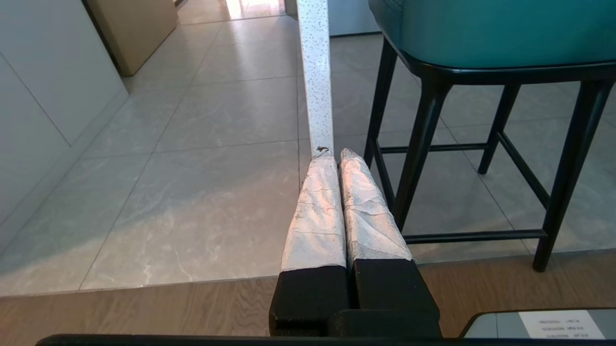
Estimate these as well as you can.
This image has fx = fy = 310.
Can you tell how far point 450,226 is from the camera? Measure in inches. 36.8
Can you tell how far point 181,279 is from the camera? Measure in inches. 34.1
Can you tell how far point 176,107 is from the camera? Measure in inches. 63.6
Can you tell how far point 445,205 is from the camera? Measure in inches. 39.1
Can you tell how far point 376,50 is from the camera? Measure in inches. 76.7
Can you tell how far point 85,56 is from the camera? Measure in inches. 56.3
